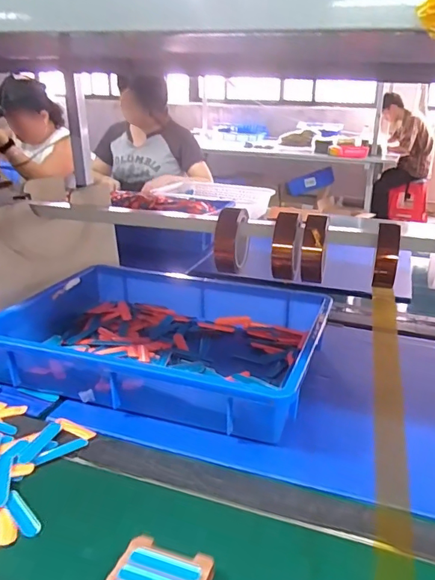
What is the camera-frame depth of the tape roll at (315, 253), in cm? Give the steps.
Opposite edges: (316, 214), (310, 283)
Real size across the line of sight ≈ 10.4 cm
Size in pixels = sqrt((316 - 310)^2 + (283 - 214)^2) = 69 px
Focal length ≈ 480 px
Depth = focal length * real size / size in pixels = 480 * 10.4 / 69 = 72.3 cm
